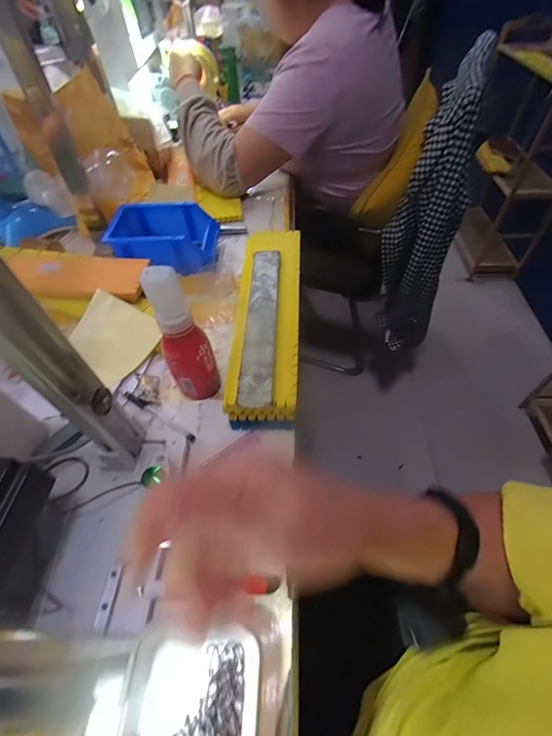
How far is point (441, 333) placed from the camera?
59.03 inches

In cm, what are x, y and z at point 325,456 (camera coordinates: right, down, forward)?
(19.3, 34.7, 135.7)

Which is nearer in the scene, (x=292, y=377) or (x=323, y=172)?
(x=292, y=377)

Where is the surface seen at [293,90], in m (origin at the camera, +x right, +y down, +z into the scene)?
(0.034, -0.546, 0.679)

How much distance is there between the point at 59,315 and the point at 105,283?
0.340 ft

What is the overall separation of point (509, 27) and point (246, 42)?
97.0 cm

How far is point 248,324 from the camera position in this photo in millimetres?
455

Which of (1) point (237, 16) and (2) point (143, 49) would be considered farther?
(1) point (237, 16)

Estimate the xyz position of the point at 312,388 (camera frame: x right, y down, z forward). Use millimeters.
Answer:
(153, 84, 1436)

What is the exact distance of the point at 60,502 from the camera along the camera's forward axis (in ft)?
1.226

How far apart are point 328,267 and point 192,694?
98.6 cm

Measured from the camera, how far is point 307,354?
1528 mm

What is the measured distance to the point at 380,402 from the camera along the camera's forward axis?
1.397 metres

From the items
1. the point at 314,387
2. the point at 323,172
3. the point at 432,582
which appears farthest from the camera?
the point at 314,387

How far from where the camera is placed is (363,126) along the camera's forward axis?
2.494 ft

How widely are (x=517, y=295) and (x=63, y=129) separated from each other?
5.806 ft

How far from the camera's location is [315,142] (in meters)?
0.754

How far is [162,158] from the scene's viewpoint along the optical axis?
0.834m

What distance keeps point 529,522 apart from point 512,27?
5.587 ft

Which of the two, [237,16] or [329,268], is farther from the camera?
[237,16]

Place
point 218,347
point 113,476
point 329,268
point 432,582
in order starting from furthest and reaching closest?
1. point 329,268
2. point 218,347
3. point 113,476
4. point 432,582

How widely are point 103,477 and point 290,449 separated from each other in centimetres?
21.7

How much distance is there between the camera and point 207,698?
28.5 centimetres
